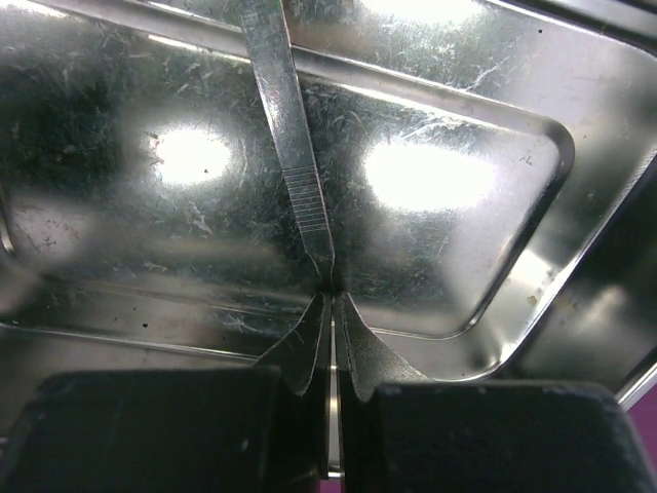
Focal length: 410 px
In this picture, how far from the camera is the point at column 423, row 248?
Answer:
Approximately 14.3cm.
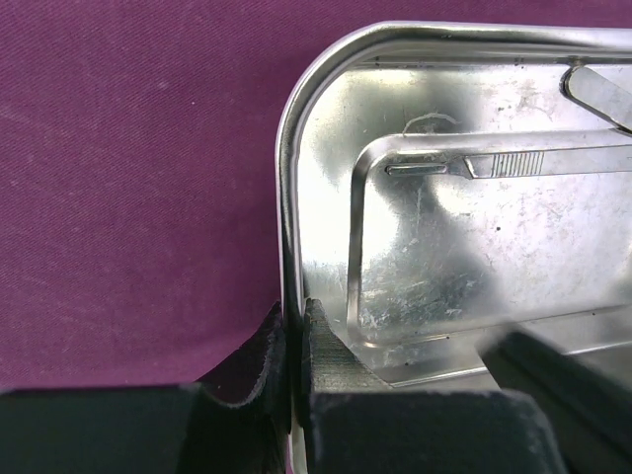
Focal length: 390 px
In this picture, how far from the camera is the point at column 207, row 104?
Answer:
Approximately 12.0cm.
